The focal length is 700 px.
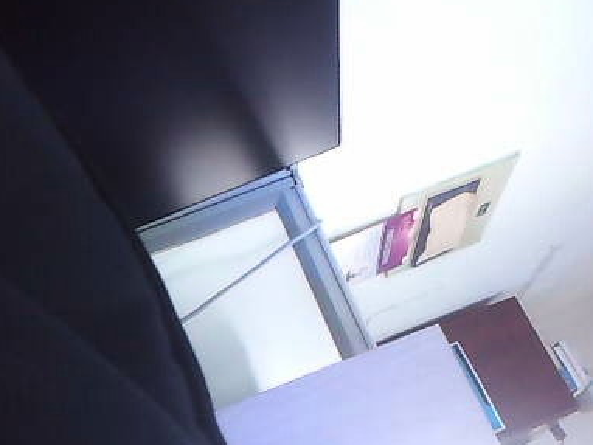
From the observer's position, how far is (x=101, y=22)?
546mm

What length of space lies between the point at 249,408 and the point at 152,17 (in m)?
0.424

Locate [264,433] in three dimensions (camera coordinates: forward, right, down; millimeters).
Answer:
(755, -34, 227)

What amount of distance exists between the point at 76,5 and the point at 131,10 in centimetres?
4.2

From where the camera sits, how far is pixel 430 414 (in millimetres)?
758

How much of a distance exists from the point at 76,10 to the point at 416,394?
51.5 cm

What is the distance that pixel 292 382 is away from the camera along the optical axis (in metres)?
0.776

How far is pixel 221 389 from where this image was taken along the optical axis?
832 millimetres

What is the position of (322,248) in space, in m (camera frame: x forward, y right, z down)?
(0.932, 0.034, 0.035)

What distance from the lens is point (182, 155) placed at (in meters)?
0.743

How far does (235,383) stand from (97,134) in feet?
1.138

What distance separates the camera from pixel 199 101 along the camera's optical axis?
0.677m

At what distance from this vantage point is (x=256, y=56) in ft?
2.141

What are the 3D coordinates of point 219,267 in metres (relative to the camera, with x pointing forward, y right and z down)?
(0.933, -0.102, 0.060)

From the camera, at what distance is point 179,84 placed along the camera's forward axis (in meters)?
0.644

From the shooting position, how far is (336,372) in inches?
30.67
